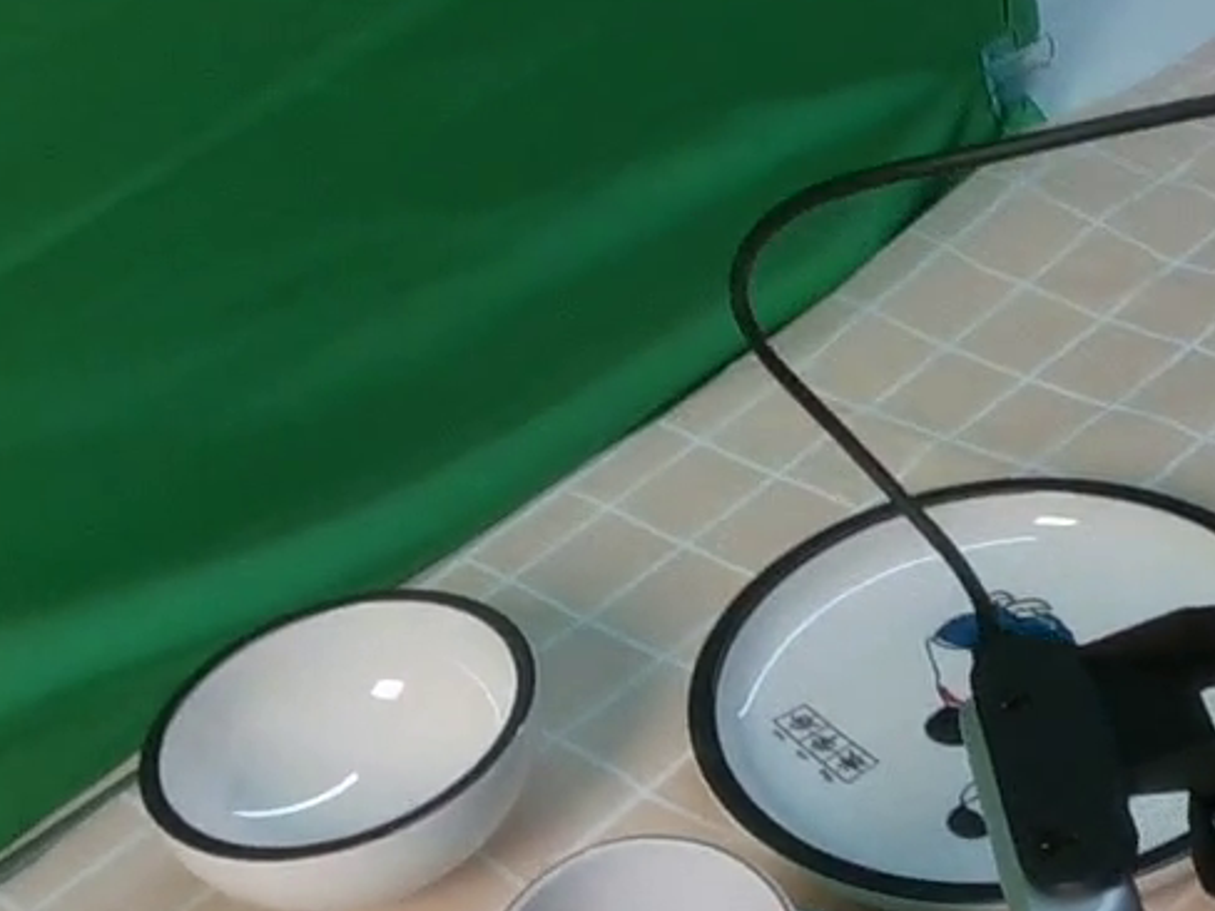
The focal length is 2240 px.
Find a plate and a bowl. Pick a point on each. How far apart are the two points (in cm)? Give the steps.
Plate: pixel (830, 678), depth ≈ 70.5 cm
Bowl: pixel (332, 765), depth ≈ 66.7 cm
Gap in the image plane ≈ 14.9 cm
Depth gap = 70.5 - 66.7 = 3.8 cm
Straight-line distance = √(gap in the image plane² + depth gap²) = √(14.9² + 3.8²) = 15.4 cm
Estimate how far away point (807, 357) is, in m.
0.876
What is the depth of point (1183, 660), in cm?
49.6
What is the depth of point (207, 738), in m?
0.654
